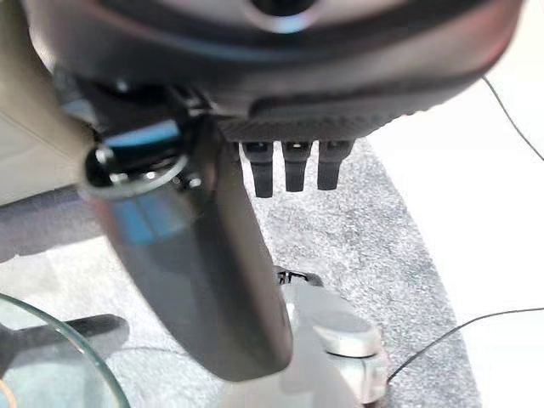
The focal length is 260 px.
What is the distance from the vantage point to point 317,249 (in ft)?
1.885

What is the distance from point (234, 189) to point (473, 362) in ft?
2.159

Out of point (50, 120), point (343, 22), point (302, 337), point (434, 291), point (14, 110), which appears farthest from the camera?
point (434, 291)

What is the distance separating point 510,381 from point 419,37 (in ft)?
2.334

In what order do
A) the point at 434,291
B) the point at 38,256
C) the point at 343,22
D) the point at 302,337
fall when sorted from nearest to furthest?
1. the point at 343,22
2. the point at 302,337
3. the point at 434,291
4. the point at 38,256

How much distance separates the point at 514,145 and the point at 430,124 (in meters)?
0.197

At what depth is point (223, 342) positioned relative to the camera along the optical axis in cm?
8.0

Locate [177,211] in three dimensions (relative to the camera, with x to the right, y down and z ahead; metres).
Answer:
(-0.020, 0.000, 0.056)

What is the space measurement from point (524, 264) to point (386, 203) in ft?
0.990

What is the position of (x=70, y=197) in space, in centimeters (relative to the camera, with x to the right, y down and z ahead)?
(-50.7, -3.4, 65.8)

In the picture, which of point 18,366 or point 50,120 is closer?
point 18,366

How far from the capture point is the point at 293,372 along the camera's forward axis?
0.389ft

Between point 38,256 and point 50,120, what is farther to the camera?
point 38,256

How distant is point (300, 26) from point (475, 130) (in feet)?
2.554

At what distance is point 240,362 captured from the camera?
8.8 centimetres

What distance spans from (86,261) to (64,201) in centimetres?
17.5

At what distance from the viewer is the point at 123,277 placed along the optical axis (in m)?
0.588

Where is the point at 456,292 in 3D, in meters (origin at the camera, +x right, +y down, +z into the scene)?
(0.383, 0.168, 0.528)

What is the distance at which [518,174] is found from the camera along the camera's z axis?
585 millimetres

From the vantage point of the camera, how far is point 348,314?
168 mm

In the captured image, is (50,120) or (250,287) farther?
(50,120)

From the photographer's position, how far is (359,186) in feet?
1.976

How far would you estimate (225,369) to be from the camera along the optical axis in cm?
8.8
